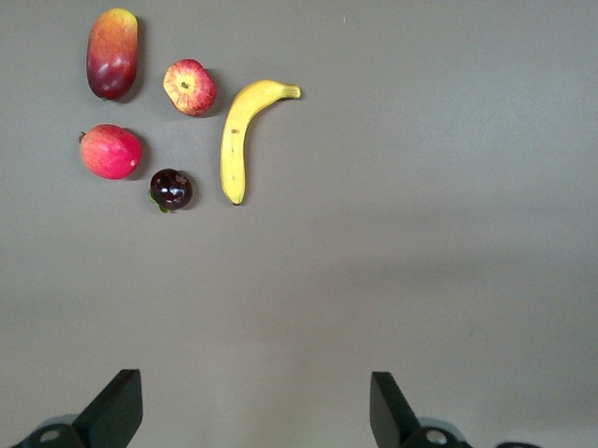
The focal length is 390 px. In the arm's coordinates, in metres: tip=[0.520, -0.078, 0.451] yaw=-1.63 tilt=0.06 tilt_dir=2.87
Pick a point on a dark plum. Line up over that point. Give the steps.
Dark plum: at (171, 187)
Where the gripper would land: (277, 241)
Error right in the picture ≈ -0.149 m
Error up in the picture ≈ 0.086 m
Picture right, in the arm's axes = (cos(yaw), sin(yaw)) = (cos(-1.63), sin(-1.63)) = (-0.059, -0.998)
Picture up, in the arm's axes = (-sin(yaw), cos(yaw)) = (0.998, -0.059)
Move = error right · picture right + error up · picture up = -0.149 · (-0.059, -0.998) + 0.086 · (0.998, -0.059) = (0.095, 0.144) m
Target = tip + move = (0.520, -0.078) + (0.095, 0.144) = (0.615, 0.066) m
Distance to move = √(0.095² + 0.144²) = 0.173 m
Lined up already (within 0.02 m)? 0.173 ≥ 0.02, so no
